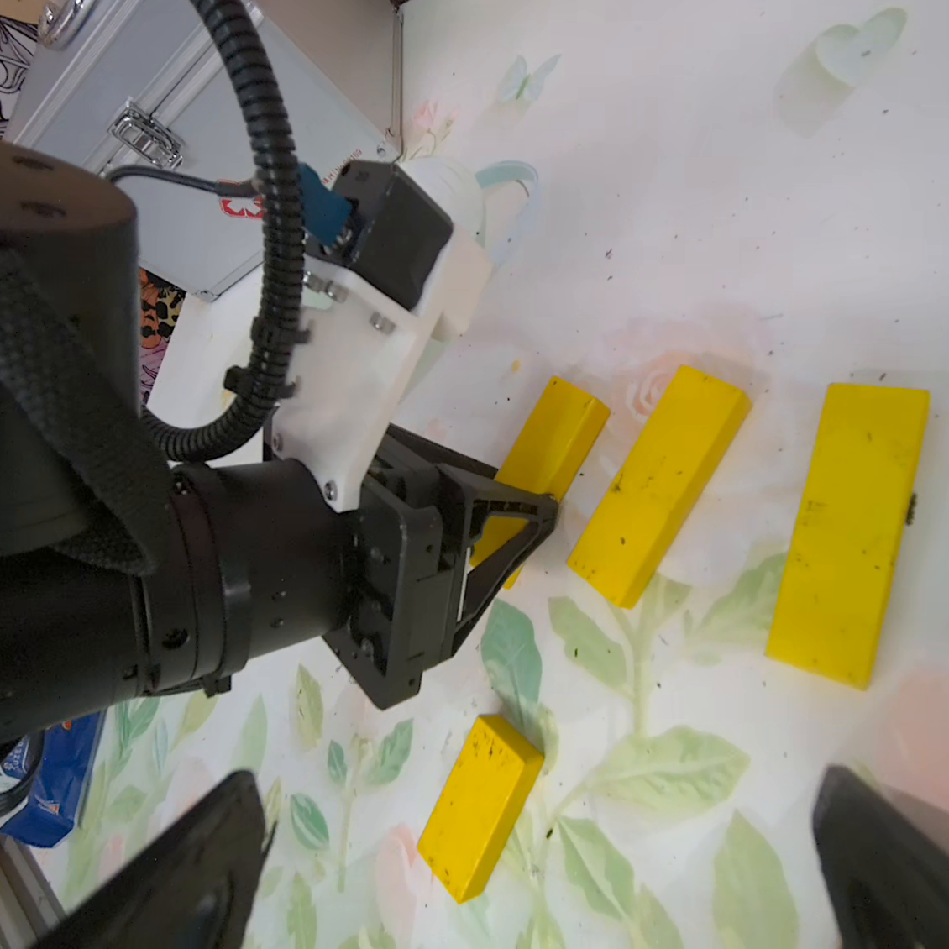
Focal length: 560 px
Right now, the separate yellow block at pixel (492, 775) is 152 mm from the gripper tips.
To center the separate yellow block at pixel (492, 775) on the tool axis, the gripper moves 19 mm left and 120 mm down.
